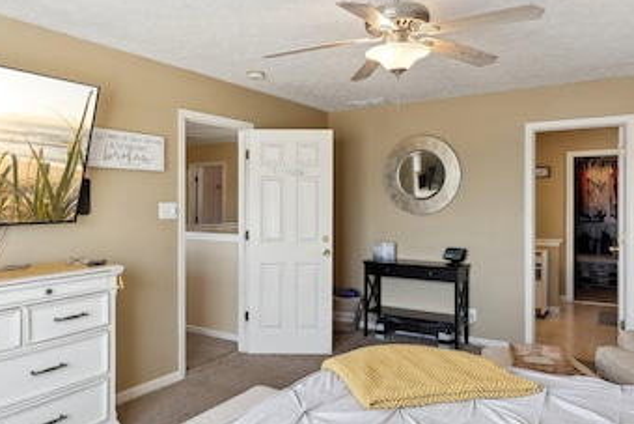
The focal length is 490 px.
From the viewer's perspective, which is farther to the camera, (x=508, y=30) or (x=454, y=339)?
(x=454, y=339)

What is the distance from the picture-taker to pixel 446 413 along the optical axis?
1.69 meters

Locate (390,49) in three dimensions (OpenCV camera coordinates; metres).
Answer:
(0.31, -0.69, 2.11)

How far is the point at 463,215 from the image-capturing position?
485 centimetres

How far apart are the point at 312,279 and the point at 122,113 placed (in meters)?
2.17

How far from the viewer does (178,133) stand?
12.2 feet

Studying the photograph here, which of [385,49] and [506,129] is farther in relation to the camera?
[506,129]

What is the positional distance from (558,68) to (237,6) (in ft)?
8.37

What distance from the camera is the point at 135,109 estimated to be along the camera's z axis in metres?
3.40

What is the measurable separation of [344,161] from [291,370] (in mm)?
2402

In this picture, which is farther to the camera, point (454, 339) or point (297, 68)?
point (454, 339)

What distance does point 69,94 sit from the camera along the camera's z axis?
2.78 m

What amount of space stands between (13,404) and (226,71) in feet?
8.62

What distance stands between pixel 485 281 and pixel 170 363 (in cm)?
295

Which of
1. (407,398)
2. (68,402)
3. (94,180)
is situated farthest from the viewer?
(94,180)

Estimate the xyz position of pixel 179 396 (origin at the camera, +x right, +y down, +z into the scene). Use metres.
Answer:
(-0.98, 1.31, 3.47)

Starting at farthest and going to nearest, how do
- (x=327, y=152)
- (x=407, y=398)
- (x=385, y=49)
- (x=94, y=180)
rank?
(x=327, y=152)
(x=94, y=180)
(x=385, y=49)
(x=407, y=398)

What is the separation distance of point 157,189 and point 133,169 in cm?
26

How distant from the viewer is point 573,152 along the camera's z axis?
6722 mm

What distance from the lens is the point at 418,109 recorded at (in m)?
5.03

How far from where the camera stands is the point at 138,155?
11.2 feet

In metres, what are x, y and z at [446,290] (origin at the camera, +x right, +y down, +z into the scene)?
(1.30, 0.79, 5.02)

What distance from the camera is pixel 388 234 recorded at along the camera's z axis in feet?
17.2
